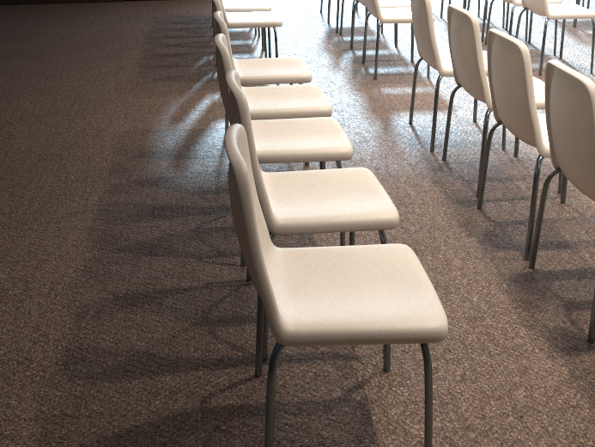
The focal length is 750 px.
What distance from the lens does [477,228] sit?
11.4 feet

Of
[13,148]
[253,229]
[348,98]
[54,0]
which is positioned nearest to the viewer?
[253,229]

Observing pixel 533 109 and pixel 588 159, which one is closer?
pixel 588 159

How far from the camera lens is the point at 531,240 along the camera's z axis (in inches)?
125

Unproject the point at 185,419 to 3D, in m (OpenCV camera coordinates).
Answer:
(-0.33, 0.57, 2.32)

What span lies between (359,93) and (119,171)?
81.3 inches

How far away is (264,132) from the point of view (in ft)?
10.6

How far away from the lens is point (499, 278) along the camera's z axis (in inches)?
121

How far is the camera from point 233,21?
5448 millimetres

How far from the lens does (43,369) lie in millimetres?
2523

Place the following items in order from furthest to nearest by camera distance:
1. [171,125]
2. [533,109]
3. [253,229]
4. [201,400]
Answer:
[171,125] → [533,109] → [201,400] → [253,229]

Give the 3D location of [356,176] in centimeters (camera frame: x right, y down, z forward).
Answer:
(22, -17, 277)

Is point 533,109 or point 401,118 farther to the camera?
point 401,118

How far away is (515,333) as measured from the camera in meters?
2.74

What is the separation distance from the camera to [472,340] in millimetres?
2700

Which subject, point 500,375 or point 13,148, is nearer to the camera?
point 500,375

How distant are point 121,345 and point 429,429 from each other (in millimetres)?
1132

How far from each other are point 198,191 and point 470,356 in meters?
1.70

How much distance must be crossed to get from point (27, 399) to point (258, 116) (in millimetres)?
1635

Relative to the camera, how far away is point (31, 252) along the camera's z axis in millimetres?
3225

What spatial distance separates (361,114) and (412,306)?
308 cm

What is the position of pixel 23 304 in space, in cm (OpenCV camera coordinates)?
(-103, 30, 286)

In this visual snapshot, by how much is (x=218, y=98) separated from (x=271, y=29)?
2477 millimetres
